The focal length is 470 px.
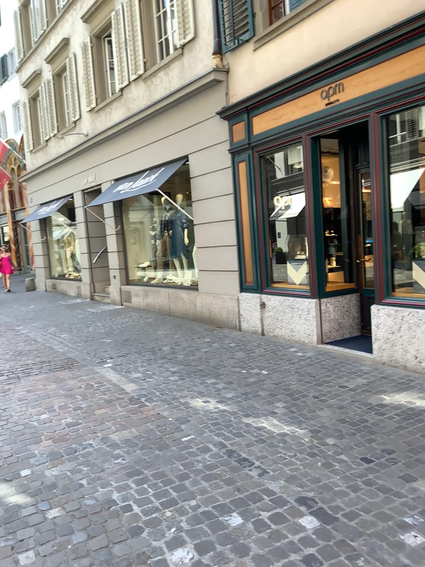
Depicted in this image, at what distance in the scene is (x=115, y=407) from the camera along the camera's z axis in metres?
4.44

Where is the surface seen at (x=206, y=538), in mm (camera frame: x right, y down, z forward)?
(-39, 1332, 2457)

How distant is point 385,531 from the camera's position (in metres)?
2.45

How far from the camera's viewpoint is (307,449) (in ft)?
11.1

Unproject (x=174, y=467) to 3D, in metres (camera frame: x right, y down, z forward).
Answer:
(-0.26, 1.26, 3.21)

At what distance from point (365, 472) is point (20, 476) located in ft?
7.61

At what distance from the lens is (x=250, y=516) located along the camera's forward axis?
2.62m

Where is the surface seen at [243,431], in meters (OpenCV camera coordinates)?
(0.24, 1.19, 3.75)

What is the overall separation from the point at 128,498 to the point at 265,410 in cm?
167

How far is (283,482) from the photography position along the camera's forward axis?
2951 mm

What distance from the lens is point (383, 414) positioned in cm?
394

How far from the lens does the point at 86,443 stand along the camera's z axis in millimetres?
3672

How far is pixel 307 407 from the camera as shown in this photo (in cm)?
419

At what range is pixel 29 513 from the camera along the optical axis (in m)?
2.78
